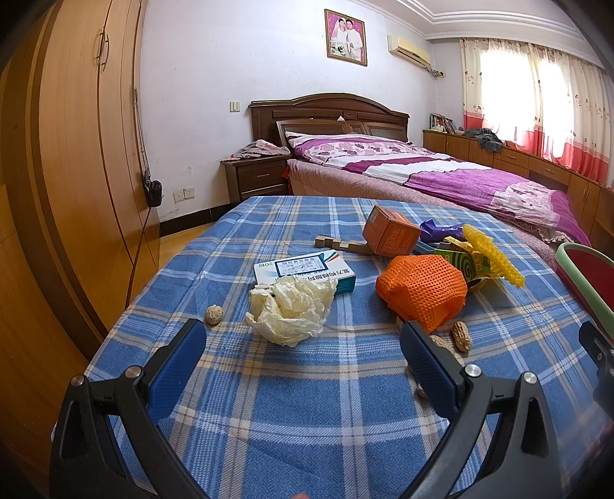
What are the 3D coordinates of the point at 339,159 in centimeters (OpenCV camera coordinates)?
(23.4, -63.4, 147.8)

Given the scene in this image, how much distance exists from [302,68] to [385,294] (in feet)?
7.75

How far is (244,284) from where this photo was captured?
238 mm

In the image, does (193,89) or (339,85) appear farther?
(339,85)

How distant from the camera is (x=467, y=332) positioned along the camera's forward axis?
0.15 m

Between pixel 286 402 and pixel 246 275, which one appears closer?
pixel 286 402

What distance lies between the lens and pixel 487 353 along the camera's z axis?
5.40 inches

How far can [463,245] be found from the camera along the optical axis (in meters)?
0.24

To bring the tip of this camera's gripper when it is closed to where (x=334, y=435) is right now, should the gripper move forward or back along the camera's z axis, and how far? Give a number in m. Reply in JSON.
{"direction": "back", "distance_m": 0.024}

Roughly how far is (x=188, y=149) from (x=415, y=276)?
1929 millimetres

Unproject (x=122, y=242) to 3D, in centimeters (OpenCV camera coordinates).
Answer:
(-58.3, -3.7, 59.2)

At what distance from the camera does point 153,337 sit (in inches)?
6.56

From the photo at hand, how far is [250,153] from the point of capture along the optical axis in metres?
1.63

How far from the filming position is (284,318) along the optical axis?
0.16 meters

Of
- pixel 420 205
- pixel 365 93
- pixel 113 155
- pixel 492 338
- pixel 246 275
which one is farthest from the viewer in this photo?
pixel 365 93

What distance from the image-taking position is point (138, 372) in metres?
0.06

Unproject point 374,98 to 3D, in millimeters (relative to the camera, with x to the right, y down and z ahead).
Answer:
(823, -1828, 2248)

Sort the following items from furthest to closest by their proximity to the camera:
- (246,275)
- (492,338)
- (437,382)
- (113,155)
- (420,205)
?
(113,155) → (420,205) → (246,275) → (492,338) → (437,382)

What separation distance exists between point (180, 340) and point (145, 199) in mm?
1453

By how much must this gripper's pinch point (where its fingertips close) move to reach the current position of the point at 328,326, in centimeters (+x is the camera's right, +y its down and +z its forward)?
(2.0, 2.4, 5.4)

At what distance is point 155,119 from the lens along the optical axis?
1337 mm

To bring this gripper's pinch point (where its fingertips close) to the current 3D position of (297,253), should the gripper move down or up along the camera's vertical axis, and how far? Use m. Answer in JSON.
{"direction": "up", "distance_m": 0.035}

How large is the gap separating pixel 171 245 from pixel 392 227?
1770 millimetres

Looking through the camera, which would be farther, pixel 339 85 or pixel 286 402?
pixel 339 85

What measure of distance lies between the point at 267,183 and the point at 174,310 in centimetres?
161.0

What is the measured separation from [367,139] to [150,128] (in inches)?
76.52

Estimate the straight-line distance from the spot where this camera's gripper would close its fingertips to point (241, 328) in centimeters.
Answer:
8.0
